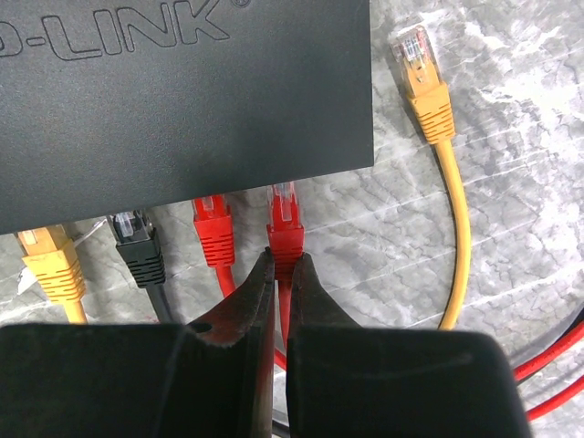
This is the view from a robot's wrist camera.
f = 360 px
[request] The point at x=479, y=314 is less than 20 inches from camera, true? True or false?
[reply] true
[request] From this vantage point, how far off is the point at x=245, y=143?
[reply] Around 4.3 inches.
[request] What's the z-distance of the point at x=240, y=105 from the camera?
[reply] 4.1 inches or so.
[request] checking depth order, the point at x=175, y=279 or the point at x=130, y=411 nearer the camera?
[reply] The point at x=130, y=411, it seems.
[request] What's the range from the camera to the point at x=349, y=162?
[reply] It's 4.7 inches away.
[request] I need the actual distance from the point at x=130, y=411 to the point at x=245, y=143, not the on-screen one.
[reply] Estimated: 3.5 inches.
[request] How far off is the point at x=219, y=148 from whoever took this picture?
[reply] It's about 4.3 inches away.
